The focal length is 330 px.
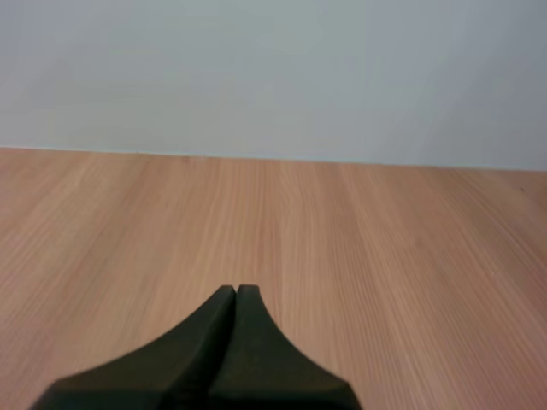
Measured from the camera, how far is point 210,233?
336 millimetres

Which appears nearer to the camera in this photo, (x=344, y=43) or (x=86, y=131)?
(x=344, y=43)

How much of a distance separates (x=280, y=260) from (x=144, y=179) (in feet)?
0.699

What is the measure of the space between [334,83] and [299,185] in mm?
135

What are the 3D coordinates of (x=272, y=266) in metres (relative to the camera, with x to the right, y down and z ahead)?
(-0.003, 0.054, 0.303)

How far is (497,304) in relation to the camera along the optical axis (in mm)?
279

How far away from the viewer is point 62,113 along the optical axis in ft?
1.414

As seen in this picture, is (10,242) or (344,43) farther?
(344,43)

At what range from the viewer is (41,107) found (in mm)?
426

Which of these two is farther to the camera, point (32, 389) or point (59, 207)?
point (59, 207)

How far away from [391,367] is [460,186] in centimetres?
29.7

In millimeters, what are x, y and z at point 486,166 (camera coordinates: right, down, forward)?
(308, -62, 479)

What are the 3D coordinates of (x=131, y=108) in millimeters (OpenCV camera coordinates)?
(-188, -131, 428)

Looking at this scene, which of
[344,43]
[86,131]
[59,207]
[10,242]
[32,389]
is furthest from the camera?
[86,131]

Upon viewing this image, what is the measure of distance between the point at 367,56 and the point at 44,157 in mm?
440

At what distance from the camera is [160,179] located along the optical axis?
41.3cm

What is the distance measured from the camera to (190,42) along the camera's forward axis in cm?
38.2

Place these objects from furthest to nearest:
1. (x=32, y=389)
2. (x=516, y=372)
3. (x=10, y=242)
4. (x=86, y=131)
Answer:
1. (x=86, y=131)
2. (x=10, y=242)
3. (x=516, y=372)
4. (x=32, y=389)

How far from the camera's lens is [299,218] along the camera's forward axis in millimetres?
364

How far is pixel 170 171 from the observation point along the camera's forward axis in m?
0.432

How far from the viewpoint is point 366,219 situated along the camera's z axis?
0.367 meters

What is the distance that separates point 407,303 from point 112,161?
15.64 inches

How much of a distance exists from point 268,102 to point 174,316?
11.26 inches
